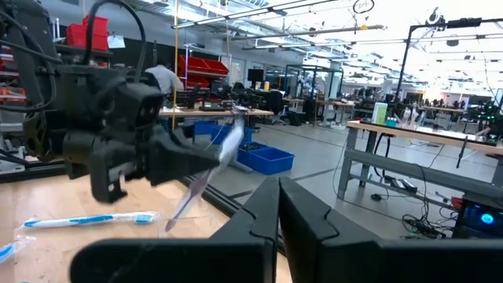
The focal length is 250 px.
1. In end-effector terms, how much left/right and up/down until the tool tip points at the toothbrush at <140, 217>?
20.4 centimeters to the left / 21.7 centimeters down
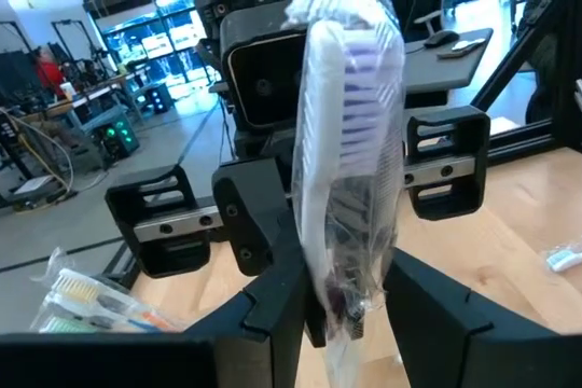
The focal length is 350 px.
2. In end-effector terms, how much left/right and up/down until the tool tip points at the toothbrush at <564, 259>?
25.4 centimeters to the right / 12.8 centimeters down
